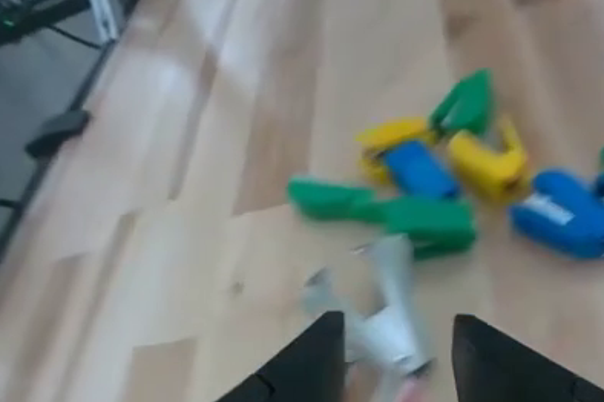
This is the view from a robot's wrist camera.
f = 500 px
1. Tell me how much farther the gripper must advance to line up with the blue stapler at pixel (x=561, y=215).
The blue stapler at pixel (x=561, y=215): 8.8 cm.
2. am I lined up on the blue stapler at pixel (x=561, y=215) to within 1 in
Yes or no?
no
